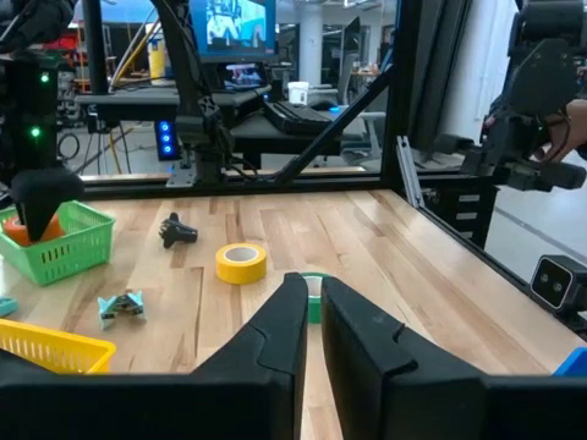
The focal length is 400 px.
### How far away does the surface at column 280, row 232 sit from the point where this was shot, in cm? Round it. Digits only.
59

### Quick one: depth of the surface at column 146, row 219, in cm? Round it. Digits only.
62

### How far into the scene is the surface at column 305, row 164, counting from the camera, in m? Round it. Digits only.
0.75

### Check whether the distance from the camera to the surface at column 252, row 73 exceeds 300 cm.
nope

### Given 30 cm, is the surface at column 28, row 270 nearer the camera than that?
nope

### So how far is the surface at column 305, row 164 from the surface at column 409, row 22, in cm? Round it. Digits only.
30

